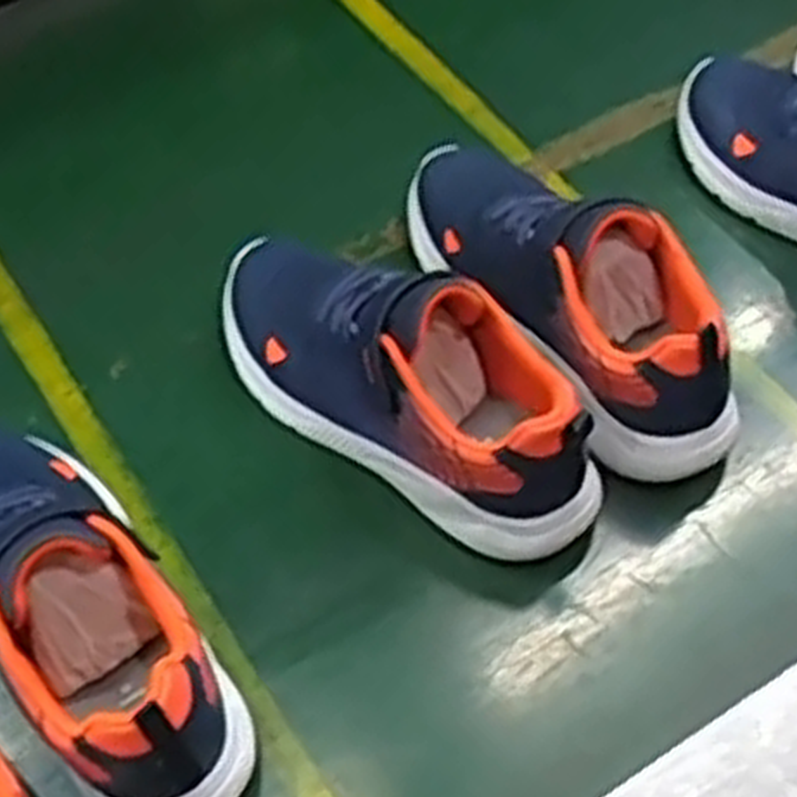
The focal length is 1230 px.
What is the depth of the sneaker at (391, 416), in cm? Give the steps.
Edges: (233, 256), (601, 504)
Physical span across the line of sight ~ 24.8 cm
Span in pixels = sqrt((601 - 233)**2 + (504 - 256)**2) = 444 px
Distance = focal length * physical span / span in pixels = 1230 * 24.8 / 444 = 68.7 cm
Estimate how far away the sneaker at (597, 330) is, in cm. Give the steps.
Edges: (439, 145), (724, 457)
Physical span across the line of sight ~ 24.8 cm
Span in pixels = sqrt((724 - 439)**2 + (457 - 145)**2) = 423 px
Distance = focal length * physical span / span in pixels = 1230 * 24.8 / 423 = 72.1 cm
